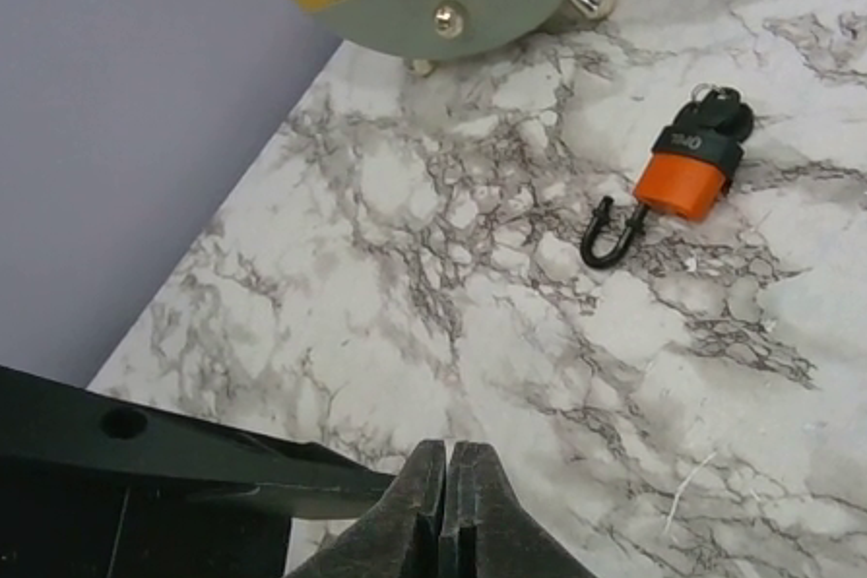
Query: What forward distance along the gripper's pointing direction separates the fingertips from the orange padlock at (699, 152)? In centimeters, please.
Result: 23.7
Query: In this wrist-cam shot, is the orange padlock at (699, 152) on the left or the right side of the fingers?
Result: right
